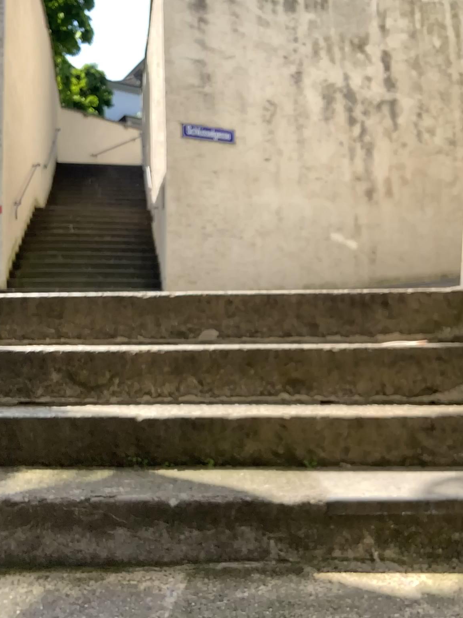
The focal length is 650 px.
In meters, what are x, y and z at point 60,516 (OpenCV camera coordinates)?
(-0.39, 0.48, 1.47)

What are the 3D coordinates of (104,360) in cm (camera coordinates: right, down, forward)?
(-40, 17, 207)

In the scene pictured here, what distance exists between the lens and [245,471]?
1.71 metres

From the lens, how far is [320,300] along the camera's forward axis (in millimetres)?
2297

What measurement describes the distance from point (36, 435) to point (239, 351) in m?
0.67

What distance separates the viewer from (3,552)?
58.1 inches

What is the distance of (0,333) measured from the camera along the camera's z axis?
2.31 meters

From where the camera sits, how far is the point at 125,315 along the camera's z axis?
2325mm

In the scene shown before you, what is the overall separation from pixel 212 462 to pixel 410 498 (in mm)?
548

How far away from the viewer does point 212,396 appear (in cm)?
203

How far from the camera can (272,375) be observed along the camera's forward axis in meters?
2.05

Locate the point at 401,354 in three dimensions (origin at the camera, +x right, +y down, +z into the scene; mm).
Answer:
(533, 143, 2031)

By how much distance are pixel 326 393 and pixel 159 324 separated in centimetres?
66

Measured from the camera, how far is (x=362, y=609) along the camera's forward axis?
1237 millimetres

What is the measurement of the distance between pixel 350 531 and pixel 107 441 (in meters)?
0.70

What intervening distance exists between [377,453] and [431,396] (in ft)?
1.22

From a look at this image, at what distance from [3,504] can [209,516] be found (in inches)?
18.6

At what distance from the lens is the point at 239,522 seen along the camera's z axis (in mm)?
1479
